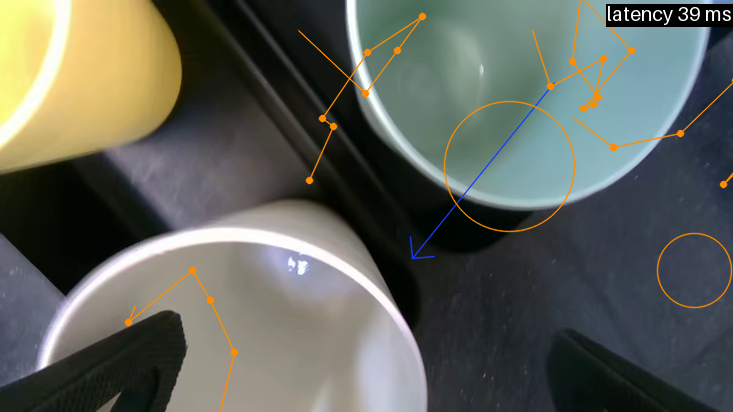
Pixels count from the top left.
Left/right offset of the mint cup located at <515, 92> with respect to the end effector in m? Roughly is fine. Right: 0.06 meters.
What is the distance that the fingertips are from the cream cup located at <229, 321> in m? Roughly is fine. 0.07 meters.
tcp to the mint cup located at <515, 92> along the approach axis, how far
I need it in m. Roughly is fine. 0.08 meters.
